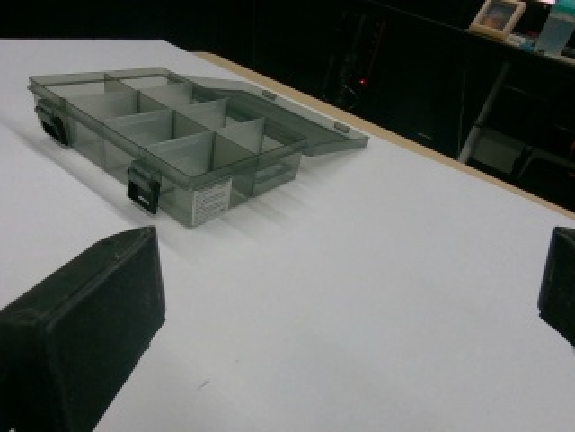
How far back from the lens is the white label at (211, 200)? Use m. Roughly is fine. Tell me briefly. -> 0.27 metres or so.
Seen from the camera, which is farther off, point (4, 90) or point (20, 222)? Tell me briefly. -> Point (4, 90), it's more distant.
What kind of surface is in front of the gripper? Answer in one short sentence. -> It is a plain white tabletop with a light brown edge.
depth of point (88, 89)
Use m. Roughly is fine. Tell me briefly. -> 0.36 metres.
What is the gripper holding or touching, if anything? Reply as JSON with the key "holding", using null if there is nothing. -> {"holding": null}
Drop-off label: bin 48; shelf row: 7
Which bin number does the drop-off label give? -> Bin 48
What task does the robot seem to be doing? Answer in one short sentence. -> The gripper seems to be approaching an open, divided plastic case, perhaps to handle it or put something in it.
